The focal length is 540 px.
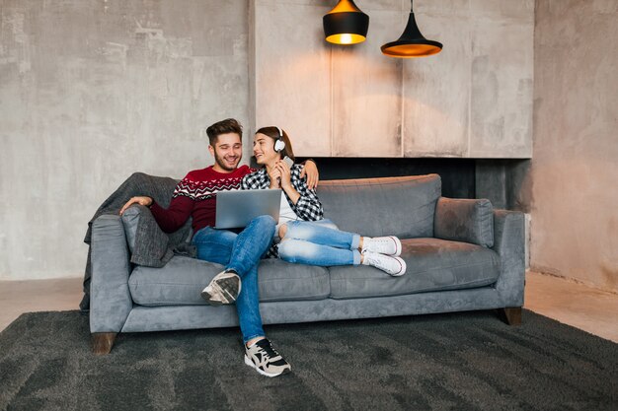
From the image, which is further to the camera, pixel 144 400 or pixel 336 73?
pixel 336 73

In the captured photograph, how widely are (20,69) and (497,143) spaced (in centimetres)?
394

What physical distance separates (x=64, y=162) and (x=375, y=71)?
8.62 ft

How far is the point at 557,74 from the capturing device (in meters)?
4.29

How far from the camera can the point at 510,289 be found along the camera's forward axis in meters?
2.80

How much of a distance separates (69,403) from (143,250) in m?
0.77

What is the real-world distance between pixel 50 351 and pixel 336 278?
1.31 m

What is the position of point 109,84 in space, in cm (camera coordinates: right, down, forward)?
(-164, -100, 448)

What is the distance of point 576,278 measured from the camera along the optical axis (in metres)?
4.07

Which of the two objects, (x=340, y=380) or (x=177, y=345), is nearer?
(x=340, y=380)

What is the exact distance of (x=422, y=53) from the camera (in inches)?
157

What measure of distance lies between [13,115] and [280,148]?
8.93 ft

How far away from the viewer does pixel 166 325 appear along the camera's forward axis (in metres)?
2.45

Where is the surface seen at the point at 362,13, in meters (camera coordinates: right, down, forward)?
(0.38, -1.36, 3.85)

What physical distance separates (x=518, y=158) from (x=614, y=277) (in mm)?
1367

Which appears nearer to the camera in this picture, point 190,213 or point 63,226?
point 190,213

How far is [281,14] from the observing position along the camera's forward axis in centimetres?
418

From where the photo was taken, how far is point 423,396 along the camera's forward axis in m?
1.81

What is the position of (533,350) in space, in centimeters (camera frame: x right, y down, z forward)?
(96, 62, 232)

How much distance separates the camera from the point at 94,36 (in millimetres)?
4449

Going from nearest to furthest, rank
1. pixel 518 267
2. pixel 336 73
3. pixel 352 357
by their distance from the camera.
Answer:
pixel 352 357 → pixel 518 267 → pixel 336 73

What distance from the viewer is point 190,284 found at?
7.99ft

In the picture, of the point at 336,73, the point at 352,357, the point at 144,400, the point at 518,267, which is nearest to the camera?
the point at 144,400
